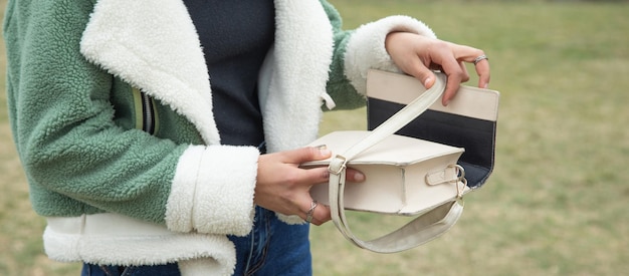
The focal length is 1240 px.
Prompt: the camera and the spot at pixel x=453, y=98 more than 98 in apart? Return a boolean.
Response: false

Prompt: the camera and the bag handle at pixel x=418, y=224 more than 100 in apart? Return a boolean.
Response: false

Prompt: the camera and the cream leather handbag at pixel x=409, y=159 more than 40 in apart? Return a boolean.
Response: true

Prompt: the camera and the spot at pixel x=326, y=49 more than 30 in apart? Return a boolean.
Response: true

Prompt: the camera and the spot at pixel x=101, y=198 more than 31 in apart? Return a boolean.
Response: true

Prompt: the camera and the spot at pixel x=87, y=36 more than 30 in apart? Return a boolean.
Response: true

